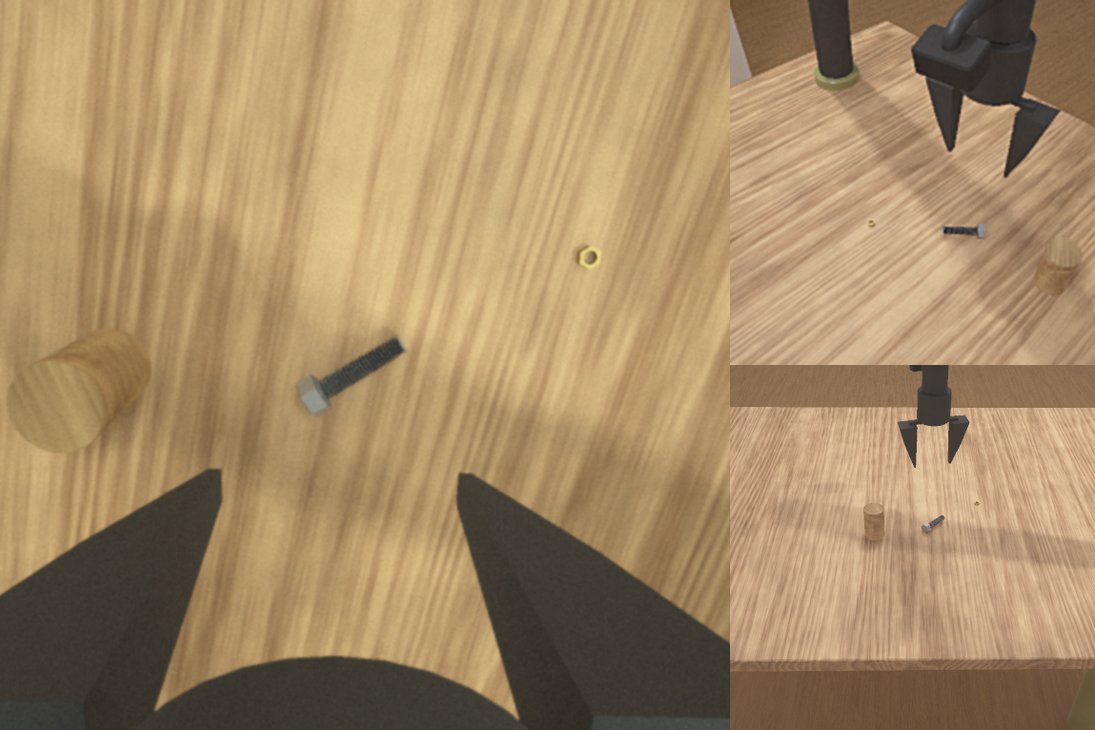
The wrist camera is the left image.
The camera depth at the bolt located at (347,376) is 30.0 centimeters.
The bolt located at (347,376) lies at a distance from the point at (349,549) of about 10.8 centimeters.
The cylinder located at (78,389) and the point at (559,288) differ in depth, and the closer of them is the cylinder located at (78,389).
distance from the point at (218,151) to the nut located at (594,259) is roughly 19.0 centimeters
The camera depth at the nut located at (594,259) is 30.0 centimeters.
In this image, the depth of the point at (267,421) is roughly 31.8 centimeters.
The camera depth at the point at (657,449) is 33.2 centimeters.
The cylinder located at (78,389) lies at a distance from the point at (559,288) of about 23.0 centimeters.
